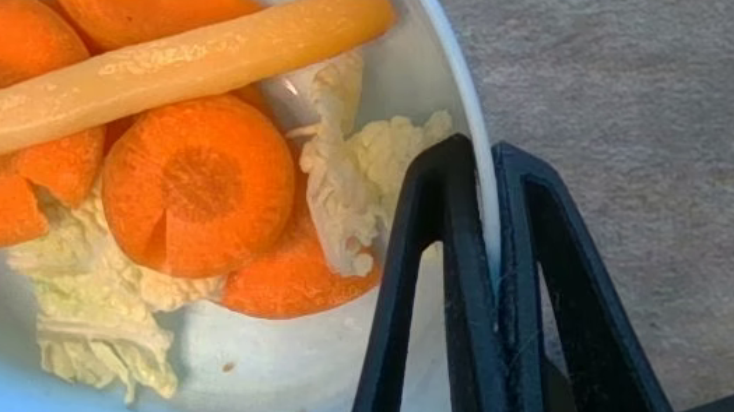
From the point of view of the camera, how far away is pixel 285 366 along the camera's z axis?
16.3 centimetres

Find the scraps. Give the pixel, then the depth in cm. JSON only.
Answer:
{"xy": [129, 140], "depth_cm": 13.8}

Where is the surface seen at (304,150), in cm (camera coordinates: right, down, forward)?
(-1.0, -0.9, 14.2)

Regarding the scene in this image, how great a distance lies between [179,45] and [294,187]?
2.8 centimetres

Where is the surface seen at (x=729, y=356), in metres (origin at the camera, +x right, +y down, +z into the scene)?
(0.311, 0.130, 0.752)

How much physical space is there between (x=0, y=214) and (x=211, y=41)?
4.4 centimetres

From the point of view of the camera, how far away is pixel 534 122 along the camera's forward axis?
740 mm

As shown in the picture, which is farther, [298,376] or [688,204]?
[688,204]

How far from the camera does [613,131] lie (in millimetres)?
729

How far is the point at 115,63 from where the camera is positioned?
0.428 feet

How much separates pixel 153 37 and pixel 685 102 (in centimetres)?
64.4

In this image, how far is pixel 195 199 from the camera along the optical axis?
137 millimetres

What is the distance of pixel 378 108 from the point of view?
0.144 meters

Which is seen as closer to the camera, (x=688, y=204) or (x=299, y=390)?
(x=299, y=390)

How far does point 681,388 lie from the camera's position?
30.12 inches

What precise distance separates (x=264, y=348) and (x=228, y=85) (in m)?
0.054

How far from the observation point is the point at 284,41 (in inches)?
5.06
